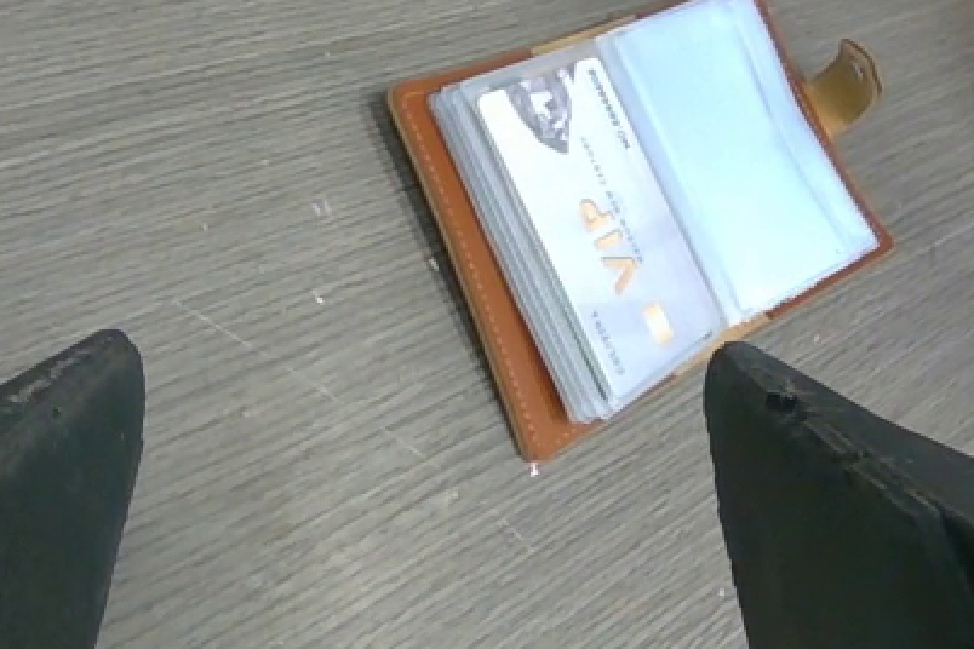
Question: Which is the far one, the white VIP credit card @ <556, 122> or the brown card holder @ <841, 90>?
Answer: brown card holder

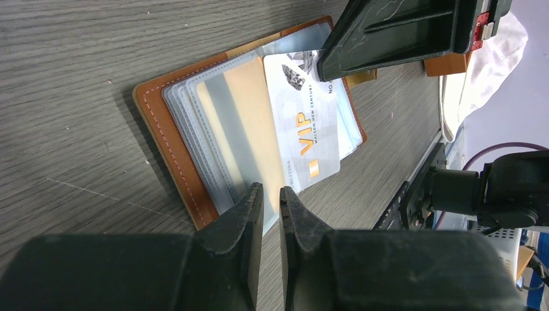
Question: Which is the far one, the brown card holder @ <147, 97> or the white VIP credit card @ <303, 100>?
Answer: white VIP credit card

